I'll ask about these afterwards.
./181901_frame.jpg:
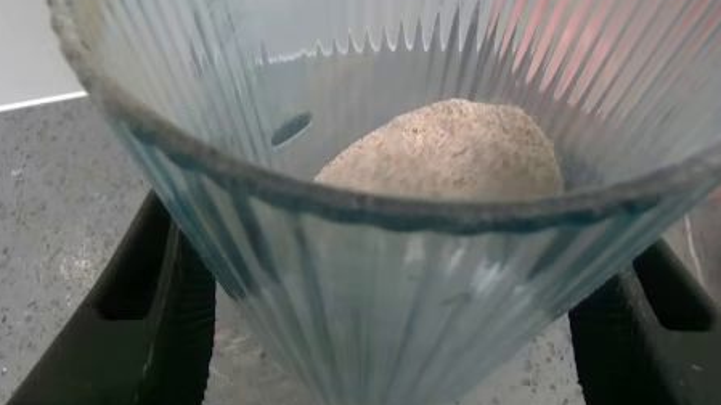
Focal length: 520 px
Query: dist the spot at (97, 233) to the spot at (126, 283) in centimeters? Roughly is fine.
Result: 23
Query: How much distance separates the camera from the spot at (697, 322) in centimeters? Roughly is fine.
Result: 8
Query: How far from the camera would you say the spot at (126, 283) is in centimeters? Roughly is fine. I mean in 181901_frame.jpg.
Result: 8
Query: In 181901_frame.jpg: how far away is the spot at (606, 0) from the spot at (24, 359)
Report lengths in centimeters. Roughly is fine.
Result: 29
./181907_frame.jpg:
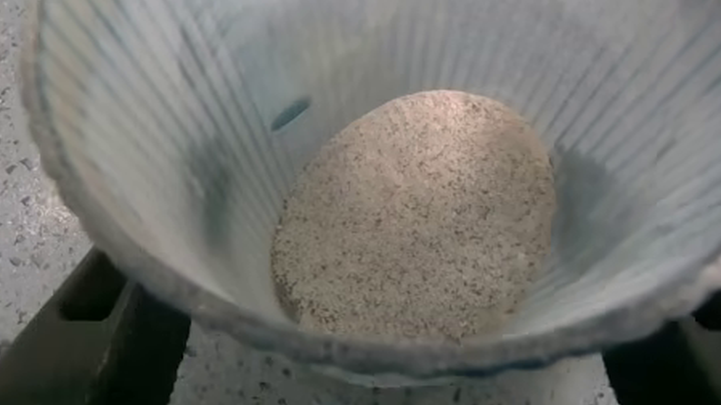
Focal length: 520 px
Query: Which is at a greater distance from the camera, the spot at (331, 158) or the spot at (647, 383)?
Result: spot at (331, 158)
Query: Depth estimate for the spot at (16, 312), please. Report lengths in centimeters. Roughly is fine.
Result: 15
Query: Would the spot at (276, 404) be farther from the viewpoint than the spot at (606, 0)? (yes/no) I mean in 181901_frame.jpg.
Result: Yes
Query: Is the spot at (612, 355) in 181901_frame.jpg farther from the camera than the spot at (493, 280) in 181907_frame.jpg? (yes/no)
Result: No
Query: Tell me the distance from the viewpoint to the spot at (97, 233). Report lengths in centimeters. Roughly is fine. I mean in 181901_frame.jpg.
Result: 29
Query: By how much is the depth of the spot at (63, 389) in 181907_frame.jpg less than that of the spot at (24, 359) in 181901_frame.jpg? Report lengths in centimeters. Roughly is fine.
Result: 19
